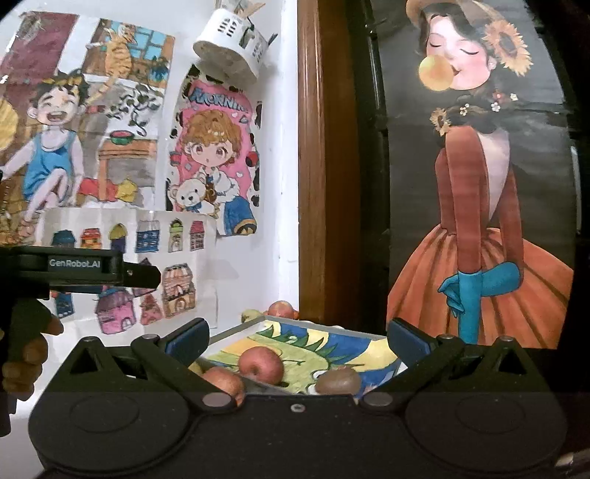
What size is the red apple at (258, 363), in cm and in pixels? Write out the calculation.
Physical size ≈ 7.2 cm
Opposite edges: (239, 357), (284, 371)
Size in pixels = sqrt((284 - 239)^2 + (371 - 357)^2) = 47 px
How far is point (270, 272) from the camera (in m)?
0.747
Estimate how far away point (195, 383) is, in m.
0.061
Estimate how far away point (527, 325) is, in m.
0.572
